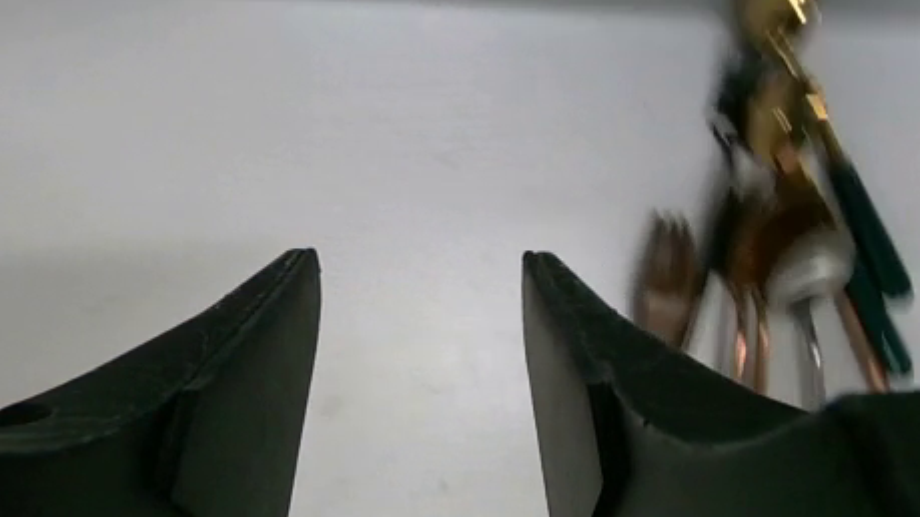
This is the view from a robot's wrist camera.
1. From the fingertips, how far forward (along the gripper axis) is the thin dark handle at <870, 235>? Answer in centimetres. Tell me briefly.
Around 13.2 centimeters to go.
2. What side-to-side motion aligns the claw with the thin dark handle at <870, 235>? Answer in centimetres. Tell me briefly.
Something like 20.9 centimeters right.
